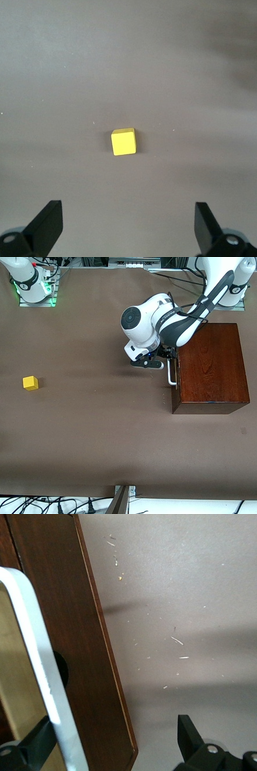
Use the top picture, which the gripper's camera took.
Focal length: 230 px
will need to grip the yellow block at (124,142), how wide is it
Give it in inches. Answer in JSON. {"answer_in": 2.1}
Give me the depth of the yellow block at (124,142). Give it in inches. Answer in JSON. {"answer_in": 19.7}
